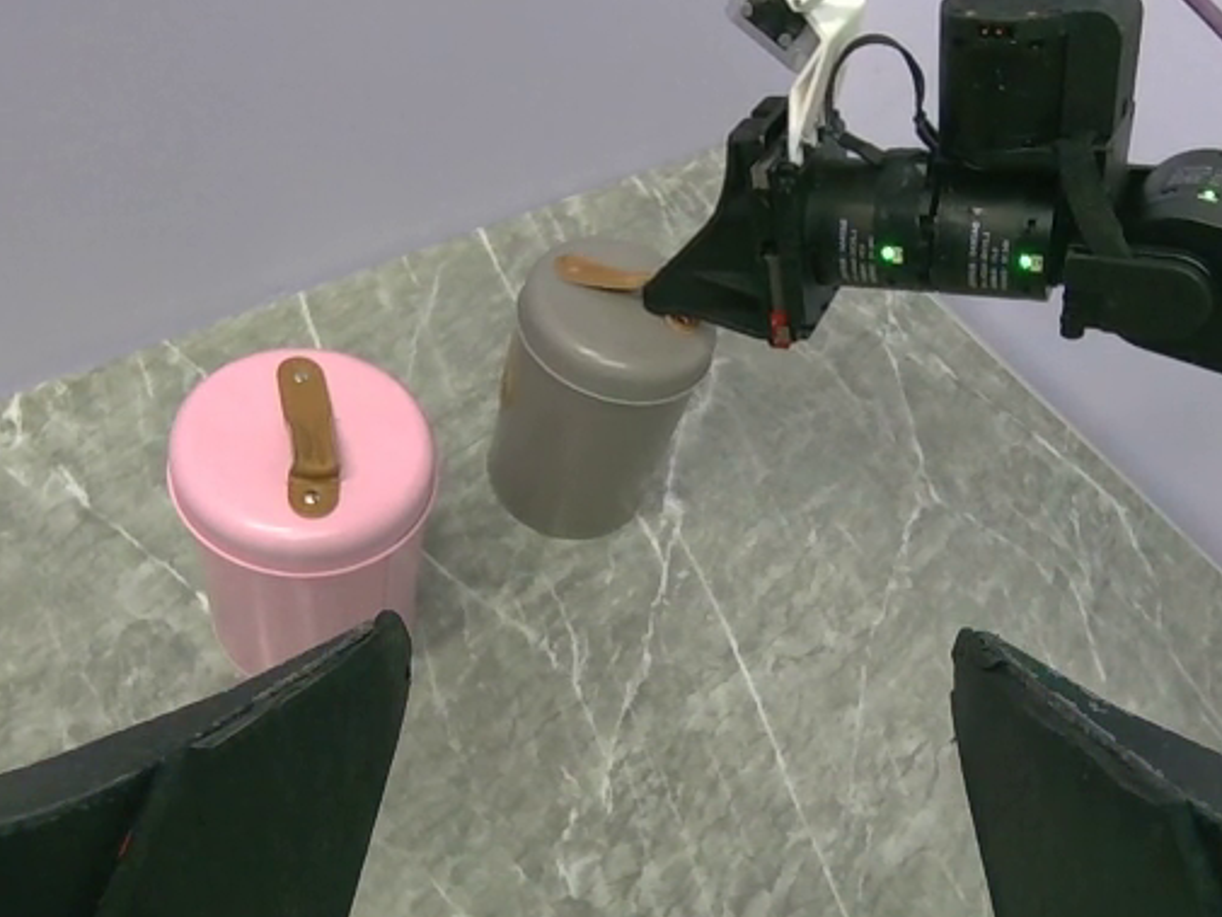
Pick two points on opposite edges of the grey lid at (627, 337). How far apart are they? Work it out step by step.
Real size ≈ 10.6 cm
Opposite edges: (545, 255), (684, 393)
Size in the image = √((684 - 545)² + (393 - 255)²) = 196 px
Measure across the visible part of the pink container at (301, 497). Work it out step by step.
Real size ≈ 10.0 cm
Opposite edges: (191, 532), (433, 462)
Size in the image = √((433 - 191)² + (532 - 462)²) = 252 px
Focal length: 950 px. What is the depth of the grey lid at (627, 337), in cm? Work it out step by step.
Distance = focal length · real size / size in the image = 950 · 10.6 / 196 = 51.4 cm
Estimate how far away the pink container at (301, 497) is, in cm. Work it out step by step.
Distance = focal length · real size / size in the image = 950 · 10.0 / 252 = 37.7 cm
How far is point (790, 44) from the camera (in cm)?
37.7
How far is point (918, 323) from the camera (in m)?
0.841
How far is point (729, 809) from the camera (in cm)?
54.8
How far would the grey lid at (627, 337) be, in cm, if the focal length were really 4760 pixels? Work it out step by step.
Distance = focal length · real size / size in the image = 4760 · 10.6 / 196 = 257.4 cm
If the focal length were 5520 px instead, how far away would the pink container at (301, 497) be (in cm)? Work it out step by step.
Distance = focal length · real size / size in the image = 5520 · 10.0 / 252 = 219.0 cm
